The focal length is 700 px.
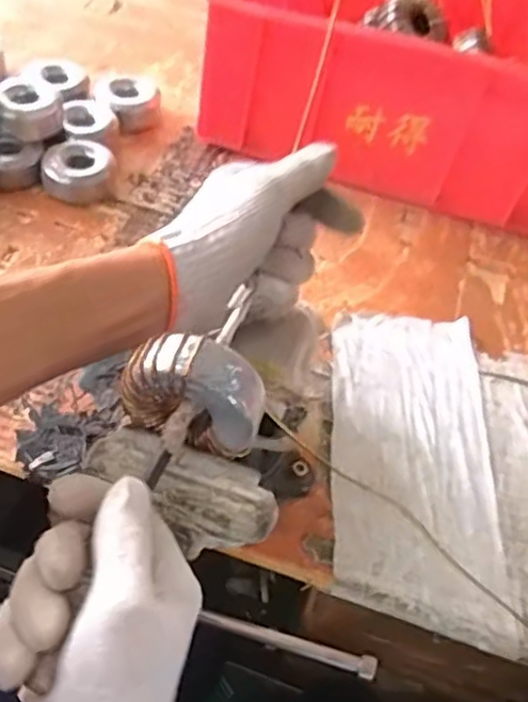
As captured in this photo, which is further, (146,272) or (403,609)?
(403,609)

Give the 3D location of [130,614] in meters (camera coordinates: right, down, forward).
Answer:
(-0.057, 0.115, 0.284)

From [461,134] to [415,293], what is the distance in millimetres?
155

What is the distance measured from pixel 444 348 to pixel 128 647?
1.456 feet

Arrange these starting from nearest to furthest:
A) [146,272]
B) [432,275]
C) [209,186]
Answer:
[146,272], [209,186], [432,275]

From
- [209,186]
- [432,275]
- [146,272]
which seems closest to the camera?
[146,272]

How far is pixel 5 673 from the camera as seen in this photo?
28.1cm

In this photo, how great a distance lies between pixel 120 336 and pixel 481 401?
34.0cm

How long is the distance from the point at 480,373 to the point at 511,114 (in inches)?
9.30

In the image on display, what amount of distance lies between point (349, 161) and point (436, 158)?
0.083 meters

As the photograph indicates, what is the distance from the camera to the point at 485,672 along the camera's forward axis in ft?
3.285

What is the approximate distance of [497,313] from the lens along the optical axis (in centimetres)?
69.9

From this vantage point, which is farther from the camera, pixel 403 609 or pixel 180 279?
pixel 403 609

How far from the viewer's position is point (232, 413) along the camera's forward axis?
37.9 centimetres

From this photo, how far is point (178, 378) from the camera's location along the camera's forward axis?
0.355 m

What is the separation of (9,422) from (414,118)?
0.476 metres

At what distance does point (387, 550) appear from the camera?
503 mm

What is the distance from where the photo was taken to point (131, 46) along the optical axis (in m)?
0.948

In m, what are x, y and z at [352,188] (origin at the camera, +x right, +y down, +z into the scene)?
(0.081, -0.160, 0.802)

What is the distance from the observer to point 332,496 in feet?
1.724

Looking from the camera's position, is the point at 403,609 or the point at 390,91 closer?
the point at 403,609

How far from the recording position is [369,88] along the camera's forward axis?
0.736 metres

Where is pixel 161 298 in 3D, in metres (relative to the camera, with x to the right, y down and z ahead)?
(-0.060, -0.027, 0.397)
